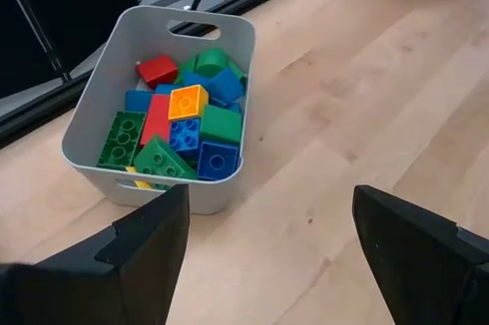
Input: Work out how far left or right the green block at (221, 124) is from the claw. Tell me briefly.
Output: 3.0 cm left, more or less.
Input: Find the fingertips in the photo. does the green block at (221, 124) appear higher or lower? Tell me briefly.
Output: In the photo, the green block at (221, 124) appears higher than the fingertips.
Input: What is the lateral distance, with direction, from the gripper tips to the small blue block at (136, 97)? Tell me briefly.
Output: Approximately 12.6 cm left.
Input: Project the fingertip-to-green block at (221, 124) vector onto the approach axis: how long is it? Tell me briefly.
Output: 19.4 cm ahead.
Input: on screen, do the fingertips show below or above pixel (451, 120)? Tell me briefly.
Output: The fingertips appear below pixel (451, 120) in the image.
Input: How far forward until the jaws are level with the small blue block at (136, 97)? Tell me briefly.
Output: 25.0 cm along the approach axis.
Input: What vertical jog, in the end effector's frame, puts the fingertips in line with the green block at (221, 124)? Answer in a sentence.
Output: Move the gripper 2.6 cm down.
